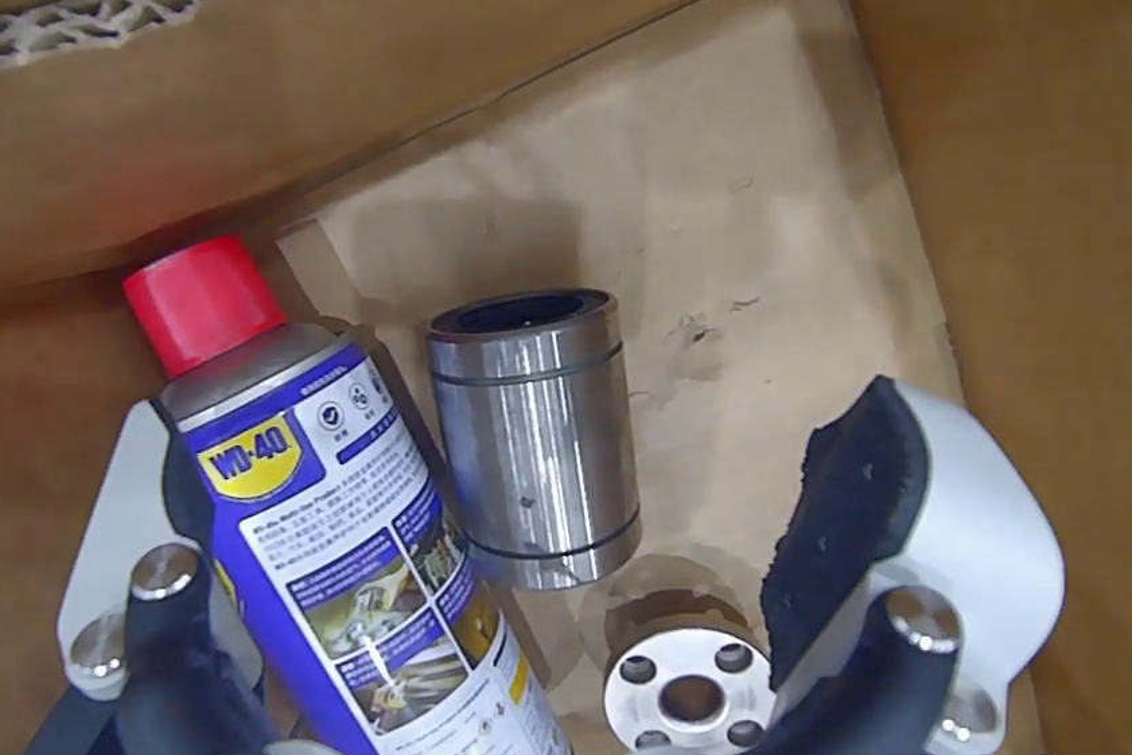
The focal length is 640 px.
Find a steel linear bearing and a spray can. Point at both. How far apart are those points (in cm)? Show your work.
Steel linear bearing: at (531, 432), depth: about 15.2 cm
Spray can: at (341, 518), depth: about 15.5 cm
Offset in the image plane: about 5.0 cm
Depth offset = 15.5 - 15.2 = 0.3 cm
Total distance = sqrt(offset in the image plane^2 + depth offset^2) = sqrt(5.0^2 + 0.3^2) = 5.0 cm
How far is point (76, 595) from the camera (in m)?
0.082
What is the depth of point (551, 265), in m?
0.192
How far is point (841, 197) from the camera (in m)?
0.178
